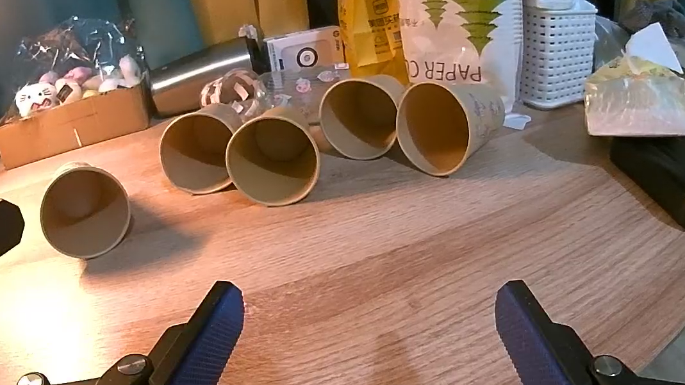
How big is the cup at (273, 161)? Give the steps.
True size ≈ 7.2 cm
Endpoints: (256, 117), (290, 203)
Apparent size = √((290 − 256)² + (203 − 117)²) = 92 px
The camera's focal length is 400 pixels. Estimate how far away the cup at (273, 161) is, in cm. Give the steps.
Distance = focal length × true size / apparent size = 400 × 7.2 / 92 = 31.3 cm
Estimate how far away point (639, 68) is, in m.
0.256
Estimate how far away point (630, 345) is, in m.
0.158
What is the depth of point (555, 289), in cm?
20.2
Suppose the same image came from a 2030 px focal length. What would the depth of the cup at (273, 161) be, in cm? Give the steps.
Distance = focal length × true size / apparent size = 2030 × 7.2 / 92 = 158.9 cm
